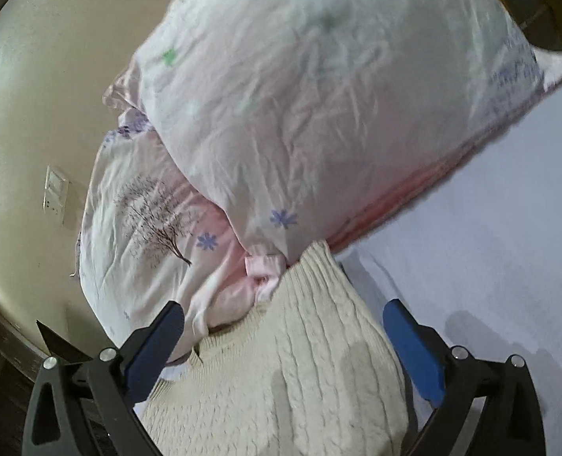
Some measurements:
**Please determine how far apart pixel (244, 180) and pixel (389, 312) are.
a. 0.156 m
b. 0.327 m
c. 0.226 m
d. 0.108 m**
a

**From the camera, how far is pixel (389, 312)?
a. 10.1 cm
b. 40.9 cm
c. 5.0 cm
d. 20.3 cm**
a

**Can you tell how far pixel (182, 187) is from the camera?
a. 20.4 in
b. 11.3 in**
b

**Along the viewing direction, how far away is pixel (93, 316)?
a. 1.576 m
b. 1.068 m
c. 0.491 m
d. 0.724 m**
d

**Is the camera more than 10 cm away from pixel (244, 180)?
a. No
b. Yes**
b

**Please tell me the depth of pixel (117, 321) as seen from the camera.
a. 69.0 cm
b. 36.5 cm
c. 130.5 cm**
b

